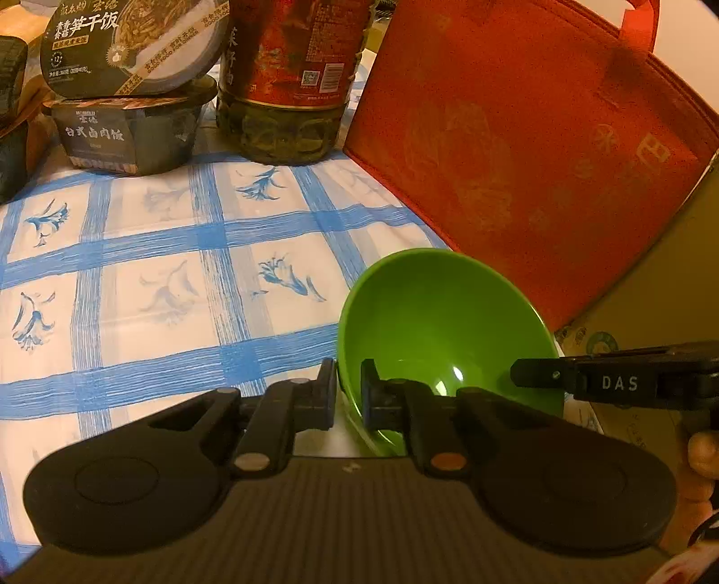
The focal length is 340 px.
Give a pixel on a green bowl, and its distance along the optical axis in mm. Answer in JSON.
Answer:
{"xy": [441, 324], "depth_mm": 231}

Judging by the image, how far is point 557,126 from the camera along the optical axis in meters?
0.21

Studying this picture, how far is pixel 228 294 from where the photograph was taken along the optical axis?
239mm

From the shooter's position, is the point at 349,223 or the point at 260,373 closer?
the point at 260,373

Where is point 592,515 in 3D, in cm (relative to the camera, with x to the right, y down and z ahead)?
(4.2, 4.0, 3.6)

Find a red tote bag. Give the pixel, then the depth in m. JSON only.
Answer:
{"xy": [517, 148], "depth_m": 0.242}

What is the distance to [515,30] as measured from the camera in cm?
18.6

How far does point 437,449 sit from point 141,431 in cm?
6.8

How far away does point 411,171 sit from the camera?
0.34 meters

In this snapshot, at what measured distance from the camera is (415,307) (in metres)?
0.22

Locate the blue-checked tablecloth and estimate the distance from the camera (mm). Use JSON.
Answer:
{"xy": [157, 279], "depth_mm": 228}

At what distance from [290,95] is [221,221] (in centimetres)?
14.2

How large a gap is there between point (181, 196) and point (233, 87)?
0.13 meters

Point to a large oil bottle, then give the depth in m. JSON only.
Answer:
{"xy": [288, 81], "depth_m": 0.278}

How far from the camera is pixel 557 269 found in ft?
0.86

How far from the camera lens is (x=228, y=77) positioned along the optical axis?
0.28 m

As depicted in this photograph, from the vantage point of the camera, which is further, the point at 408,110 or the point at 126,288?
the point at 408,110

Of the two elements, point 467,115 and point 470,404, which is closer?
point 470,404

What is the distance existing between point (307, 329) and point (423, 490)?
19.4cm

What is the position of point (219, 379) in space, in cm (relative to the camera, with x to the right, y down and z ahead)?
(-8.5, 6.2, 20.0)

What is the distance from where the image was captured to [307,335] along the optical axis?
23.9cm
